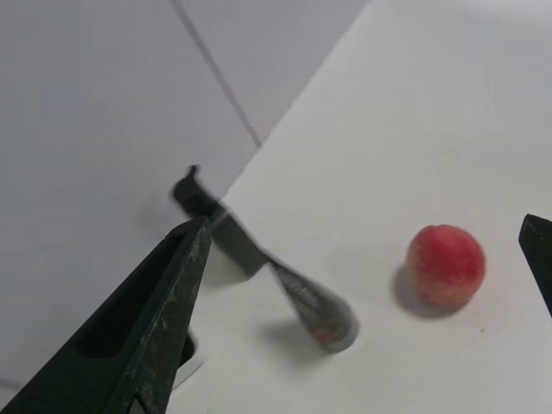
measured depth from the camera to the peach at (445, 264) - 375 mm
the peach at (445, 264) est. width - 72 mm
